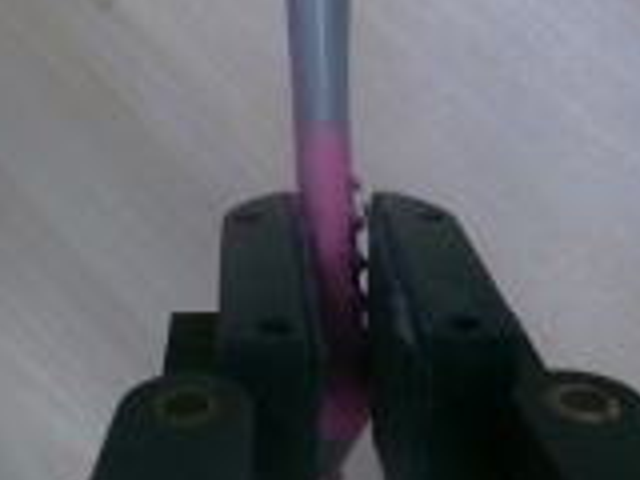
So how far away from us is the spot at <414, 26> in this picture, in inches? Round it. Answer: 7 in
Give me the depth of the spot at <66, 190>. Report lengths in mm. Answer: 187 mm
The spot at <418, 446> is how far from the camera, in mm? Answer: 79 mm
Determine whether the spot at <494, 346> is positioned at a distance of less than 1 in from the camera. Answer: no
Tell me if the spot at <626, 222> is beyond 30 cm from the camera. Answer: no
